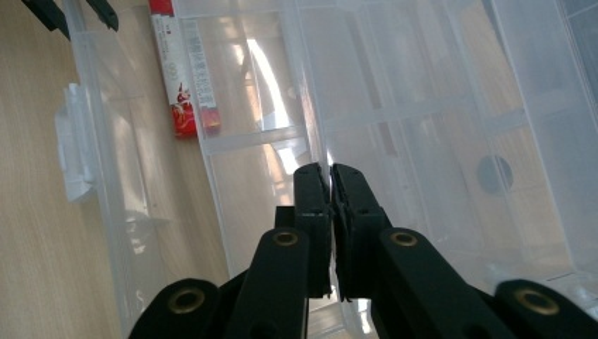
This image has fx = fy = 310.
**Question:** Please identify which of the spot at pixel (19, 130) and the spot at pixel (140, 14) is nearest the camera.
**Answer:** the spot at pixel (19, 130)

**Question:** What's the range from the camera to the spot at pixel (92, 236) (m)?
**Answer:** 0.26 meters

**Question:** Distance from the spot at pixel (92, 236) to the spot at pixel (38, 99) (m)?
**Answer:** 0.13 meters

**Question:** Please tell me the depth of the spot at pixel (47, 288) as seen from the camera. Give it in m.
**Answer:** 0.25 meters

